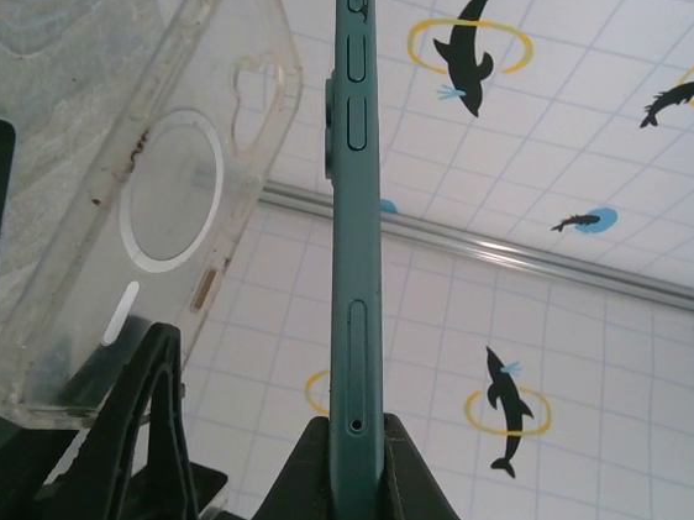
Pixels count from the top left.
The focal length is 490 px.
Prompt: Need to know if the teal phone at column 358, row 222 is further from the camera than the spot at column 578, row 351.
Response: no

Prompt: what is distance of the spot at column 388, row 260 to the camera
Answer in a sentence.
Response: The estimated depth of the spot at column 388, row 260 from the camera is 80.4 cm.

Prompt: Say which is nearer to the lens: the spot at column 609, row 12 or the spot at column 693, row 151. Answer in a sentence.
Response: Between the spot at column 609, row 12 and the spot at column 693, row 151, the one more in the foreground is the spot at column 609, row 12.

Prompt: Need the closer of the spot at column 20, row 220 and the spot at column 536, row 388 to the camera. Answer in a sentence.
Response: Of the spot at column 536, row 388 and the spot at column 20, row 220, the one nearer the lens is the spot at column 20, row 220.

